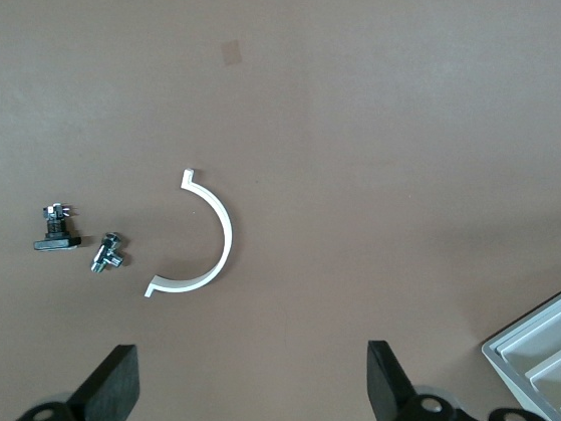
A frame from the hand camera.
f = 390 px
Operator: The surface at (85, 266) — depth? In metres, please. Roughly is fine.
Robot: 0.57 metres
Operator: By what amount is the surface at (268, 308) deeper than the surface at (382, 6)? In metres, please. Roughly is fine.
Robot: 0.08 metres
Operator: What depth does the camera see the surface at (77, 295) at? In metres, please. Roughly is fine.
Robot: 0.58 metres
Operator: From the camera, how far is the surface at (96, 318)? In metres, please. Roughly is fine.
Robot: 0.59 metres
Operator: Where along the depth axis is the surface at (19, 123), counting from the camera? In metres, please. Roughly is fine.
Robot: 0.53 metres
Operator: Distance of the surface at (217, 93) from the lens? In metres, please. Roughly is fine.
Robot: 0.52 metres
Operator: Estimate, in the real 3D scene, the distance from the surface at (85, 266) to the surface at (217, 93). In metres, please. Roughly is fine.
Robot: 0.32 metres
